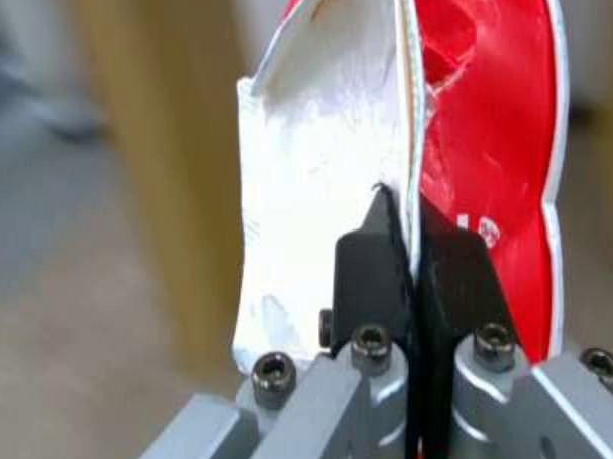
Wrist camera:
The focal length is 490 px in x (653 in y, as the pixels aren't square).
Input: What's the depth to the spot at (484, 89), in centimetres?
Output: 15.5 centimetres
Input: Could you tell me how far apart the spot at (199, 355) and the spot at (546, 31) really are, in centimetres?
Output: 63.1 centimetres
Input: Check whether the distance from the camera to the spot at (190, 280) exceeds 30 centimetres.
Output: yes
Input: For the spot at (30, 458) and the spot at (546, 31), whose distance to the camera is larger?
Output: the spot at (30, 458)
Input: Straight-line distance, the spot at (480, 95) to the spot at (484, 89), in centimetres?
Output: 0.2 centimetres
Input: Not the pixel distance, the real one: how far is the spot at (182, 263) from the spot at (190, 280), in centimetres?
Output: 2.2 centimetres
